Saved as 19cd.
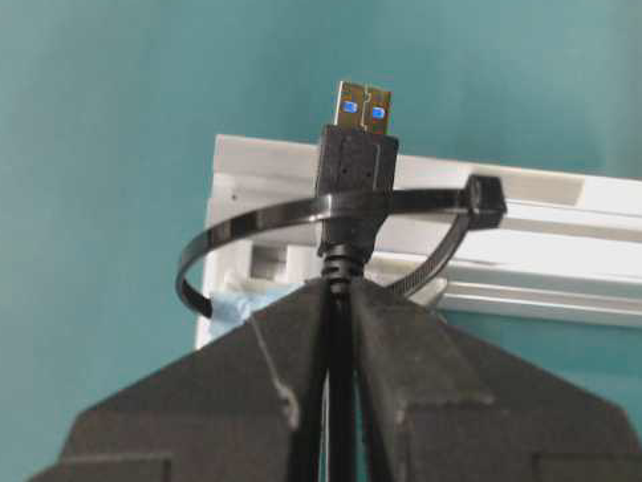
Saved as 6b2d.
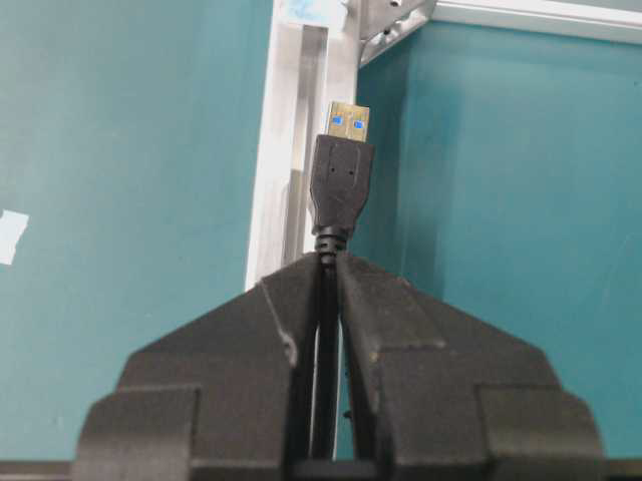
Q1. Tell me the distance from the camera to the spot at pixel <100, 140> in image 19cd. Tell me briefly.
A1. I'd say 23.8 centimetres.

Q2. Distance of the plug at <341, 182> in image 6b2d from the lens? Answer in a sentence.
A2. The camera is 16.3 centimetres from the plug at <341, 182> in image 6b2d.

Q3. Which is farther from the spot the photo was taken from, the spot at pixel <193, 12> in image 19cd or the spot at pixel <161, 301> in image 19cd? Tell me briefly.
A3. It would be the spot at pixel <193, 12> in image 19cd.

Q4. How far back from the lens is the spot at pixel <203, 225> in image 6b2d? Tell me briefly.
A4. Its depth is about 21.8 centimetres.

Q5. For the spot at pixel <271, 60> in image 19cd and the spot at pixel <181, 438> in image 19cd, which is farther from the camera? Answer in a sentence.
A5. The spot at pixel <271, 60> in image 19cd is the more distant one.

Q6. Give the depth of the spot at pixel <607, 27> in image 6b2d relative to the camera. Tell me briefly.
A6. That's 24.7 centimetres.

